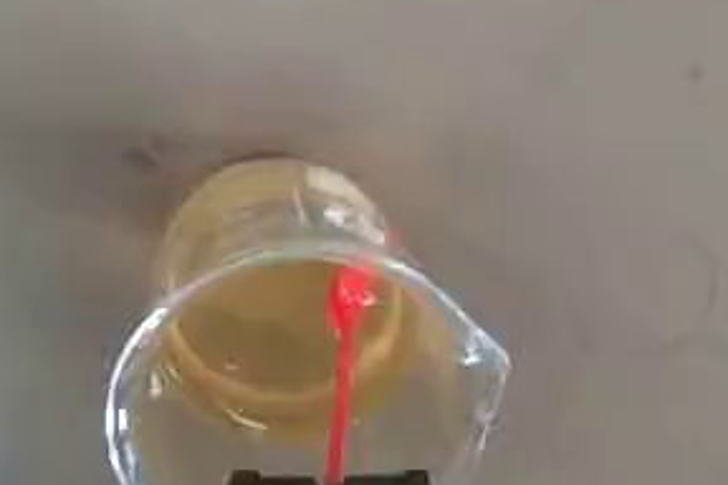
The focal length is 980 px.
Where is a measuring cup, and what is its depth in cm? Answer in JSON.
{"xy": [223, 372], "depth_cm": 26.9}
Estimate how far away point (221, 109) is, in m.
0.27
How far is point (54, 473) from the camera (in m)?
0.30
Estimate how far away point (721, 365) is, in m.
0.32
